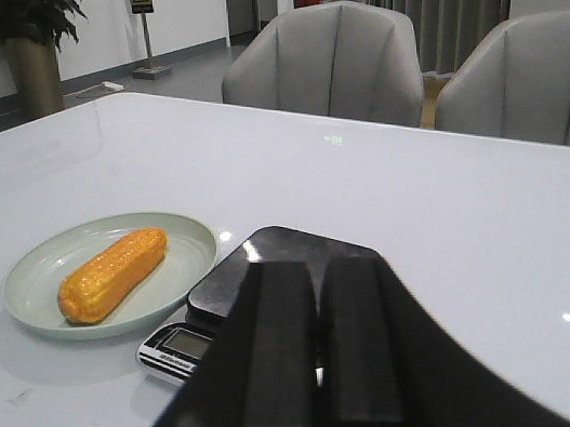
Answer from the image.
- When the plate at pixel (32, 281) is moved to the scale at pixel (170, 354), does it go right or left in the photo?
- right
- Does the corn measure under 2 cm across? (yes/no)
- no
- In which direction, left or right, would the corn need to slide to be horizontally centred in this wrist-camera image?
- right
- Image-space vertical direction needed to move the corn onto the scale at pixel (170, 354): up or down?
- down
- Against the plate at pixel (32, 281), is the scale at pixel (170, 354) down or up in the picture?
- down
